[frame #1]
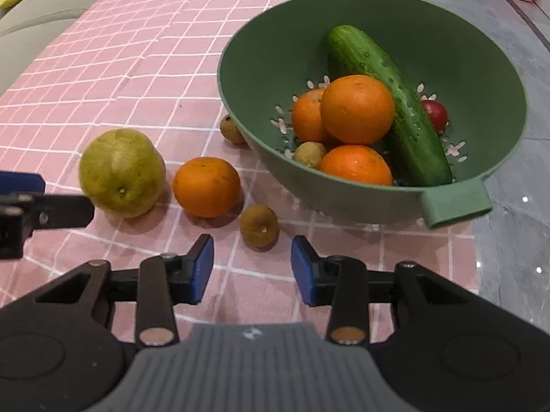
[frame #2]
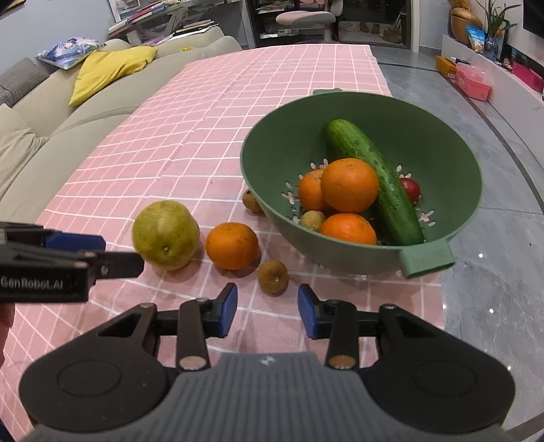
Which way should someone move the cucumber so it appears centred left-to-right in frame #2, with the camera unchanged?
Left

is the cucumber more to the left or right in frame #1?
Right

